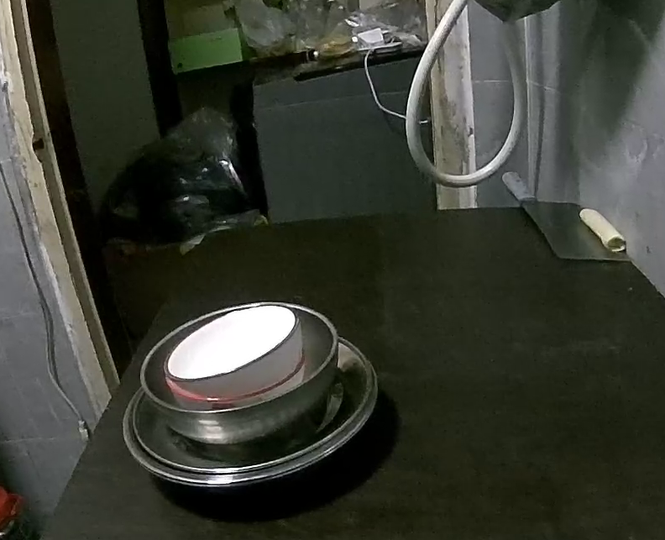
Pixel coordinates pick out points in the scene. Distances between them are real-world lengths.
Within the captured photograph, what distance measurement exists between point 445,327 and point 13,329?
95.3cm

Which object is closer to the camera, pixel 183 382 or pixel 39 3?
pixel 183 382

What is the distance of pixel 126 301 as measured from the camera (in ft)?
6.614

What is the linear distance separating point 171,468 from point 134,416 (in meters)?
0.064

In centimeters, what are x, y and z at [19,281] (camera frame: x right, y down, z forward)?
(-59.2, -0.3, 108.1)

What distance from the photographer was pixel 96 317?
117.5 cm

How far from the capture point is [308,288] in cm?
59.8

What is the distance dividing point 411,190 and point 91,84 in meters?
1.161

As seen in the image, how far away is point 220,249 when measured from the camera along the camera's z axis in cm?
73.6

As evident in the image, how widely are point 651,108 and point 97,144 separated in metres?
1.782

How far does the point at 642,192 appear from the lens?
55.5cm

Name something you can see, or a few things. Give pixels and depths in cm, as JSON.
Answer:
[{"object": "metal plate", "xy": [350, 419], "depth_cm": 34.6}, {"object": "white bowl", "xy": [233, 356], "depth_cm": 35.4}, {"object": "steel bowl", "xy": [321, 377], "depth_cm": 35.0}, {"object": "cleaver", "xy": [568, 230], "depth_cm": 66.8}]

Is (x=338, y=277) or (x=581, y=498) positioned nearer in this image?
(x=581, y=498)

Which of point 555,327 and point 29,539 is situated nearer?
point 555,327

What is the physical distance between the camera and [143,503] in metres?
0.344

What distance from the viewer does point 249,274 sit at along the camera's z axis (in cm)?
65.0

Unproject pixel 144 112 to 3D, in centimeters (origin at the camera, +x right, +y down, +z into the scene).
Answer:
(-66.7, -58.4, 212.8)

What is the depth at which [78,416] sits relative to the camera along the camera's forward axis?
1201 mm
